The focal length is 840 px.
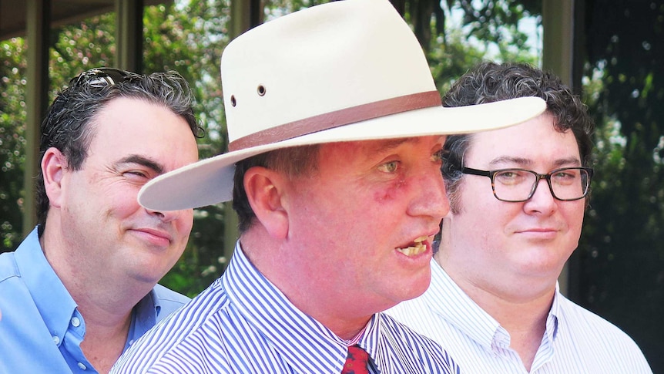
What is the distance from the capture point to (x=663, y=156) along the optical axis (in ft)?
12.3

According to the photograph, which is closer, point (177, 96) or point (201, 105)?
point (177, 96)

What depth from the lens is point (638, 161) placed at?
12.5 feet

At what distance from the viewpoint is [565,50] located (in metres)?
3.90

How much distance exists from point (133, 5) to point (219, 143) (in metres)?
1.28

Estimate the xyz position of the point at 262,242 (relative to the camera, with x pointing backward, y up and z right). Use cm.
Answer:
(-158, -10, -13)

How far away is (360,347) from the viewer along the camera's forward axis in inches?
62.3

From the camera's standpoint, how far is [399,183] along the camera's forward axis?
1.50 metres

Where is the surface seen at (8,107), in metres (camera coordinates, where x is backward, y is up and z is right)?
(-6.41, 0.61, -2.48)

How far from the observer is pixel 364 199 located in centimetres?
148

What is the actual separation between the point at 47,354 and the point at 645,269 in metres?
2.69

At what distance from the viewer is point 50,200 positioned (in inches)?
94.7

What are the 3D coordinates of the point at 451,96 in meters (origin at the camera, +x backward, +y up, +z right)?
(-2.60, 0.28, 0.37)

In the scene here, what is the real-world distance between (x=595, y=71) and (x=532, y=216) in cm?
188

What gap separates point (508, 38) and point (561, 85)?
1.66m

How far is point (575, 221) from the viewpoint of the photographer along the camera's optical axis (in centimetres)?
236

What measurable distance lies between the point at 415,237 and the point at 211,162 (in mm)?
391

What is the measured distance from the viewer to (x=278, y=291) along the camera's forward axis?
153 cm

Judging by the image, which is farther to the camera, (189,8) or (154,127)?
(189,8)

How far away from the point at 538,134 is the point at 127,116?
1153 millimetres

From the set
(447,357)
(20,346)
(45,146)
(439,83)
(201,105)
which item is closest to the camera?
(447,357)

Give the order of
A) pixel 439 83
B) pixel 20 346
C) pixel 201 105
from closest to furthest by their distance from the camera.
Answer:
pixel 20 346, pixel 439 83, pixel 201 105

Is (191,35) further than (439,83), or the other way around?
(191,35)
